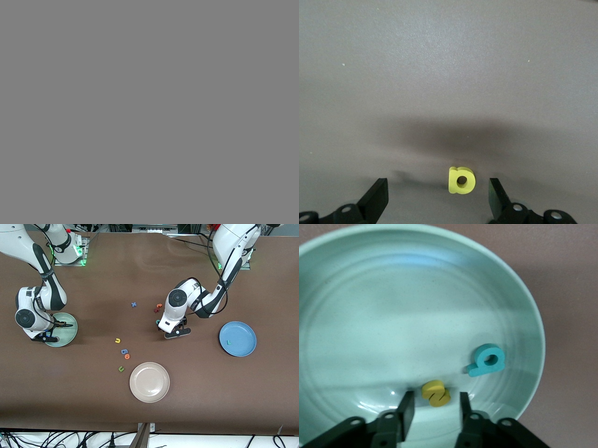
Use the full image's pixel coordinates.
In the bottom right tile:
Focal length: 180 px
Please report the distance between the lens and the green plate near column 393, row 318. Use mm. About 128 mm from the camera.
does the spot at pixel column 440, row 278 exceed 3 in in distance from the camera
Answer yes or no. Yes
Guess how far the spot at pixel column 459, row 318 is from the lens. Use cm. Approximately 13.6 cm.
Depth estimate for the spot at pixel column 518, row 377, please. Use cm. Around 15.1 cm.
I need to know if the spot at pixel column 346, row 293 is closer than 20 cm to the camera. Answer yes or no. Yes
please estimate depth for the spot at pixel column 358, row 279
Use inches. 4.4 in.
